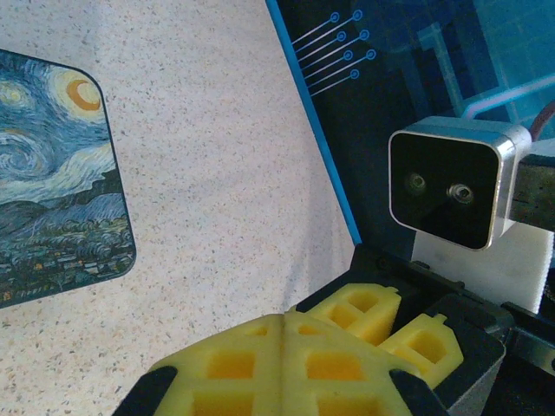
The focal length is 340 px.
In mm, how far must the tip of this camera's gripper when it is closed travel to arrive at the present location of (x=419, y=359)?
43

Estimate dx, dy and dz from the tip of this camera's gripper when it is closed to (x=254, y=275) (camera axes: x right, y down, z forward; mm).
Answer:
(-28, 45, 306)

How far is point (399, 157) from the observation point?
131 millimetres

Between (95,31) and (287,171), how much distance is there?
29.9 cm

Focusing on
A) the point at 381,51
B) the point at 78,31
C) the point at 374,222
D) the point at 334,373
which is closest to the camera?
the point at 334,373

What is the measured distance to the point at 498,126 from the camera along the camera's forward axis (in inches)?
4.48

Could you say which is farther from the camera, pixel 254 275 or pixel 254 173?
pixel 254 173

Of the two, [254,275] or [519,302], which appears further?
[254,275]

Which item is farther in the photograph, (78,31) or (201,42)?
(201,42)

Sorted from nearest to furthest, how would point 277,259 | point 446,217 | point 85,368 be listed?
point 446,217, point 85,368, point 277,259

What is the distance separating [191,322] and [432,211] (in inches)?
9.91

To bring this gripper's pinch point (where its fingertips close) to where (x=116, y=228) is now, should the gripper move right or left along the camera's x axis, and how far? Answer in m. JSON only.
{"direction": "left", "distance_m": 0.096}

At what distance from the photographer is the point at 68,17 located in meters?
0.289

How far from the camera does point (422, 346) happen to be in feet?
0.353

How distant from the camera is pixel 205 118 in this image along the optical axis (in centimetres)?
40.0

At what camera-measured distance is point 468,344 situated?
0.103 meters

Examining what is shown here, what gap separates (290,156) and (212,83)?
0.171 m

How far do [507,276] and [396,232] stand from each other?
0.551 meters

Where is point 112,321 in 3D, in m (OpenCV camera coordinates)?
(-0.125, 0.087, 0.254)

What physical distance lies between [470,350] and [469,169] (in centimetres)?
5.8

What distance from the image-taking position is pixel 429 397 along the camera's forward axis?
0.055m

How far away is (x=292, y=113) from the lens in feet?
1.920

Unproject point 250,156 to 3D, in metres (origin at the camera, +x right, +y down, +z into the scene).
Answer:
(-0.036, -0.068, 0.451)

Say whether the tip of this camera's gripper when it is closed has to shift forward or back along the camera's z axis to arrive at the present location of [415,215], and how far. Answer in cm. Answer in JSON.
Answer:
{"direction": "forward", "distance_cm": 4.2}

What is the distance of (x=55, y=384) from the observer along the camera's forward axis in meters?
0.216

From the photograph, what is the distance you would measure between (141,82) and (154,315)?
0.225 meters

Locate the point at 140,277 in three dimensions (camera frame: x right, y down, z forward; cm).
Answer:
(-11.5, 5.9, 28.3)
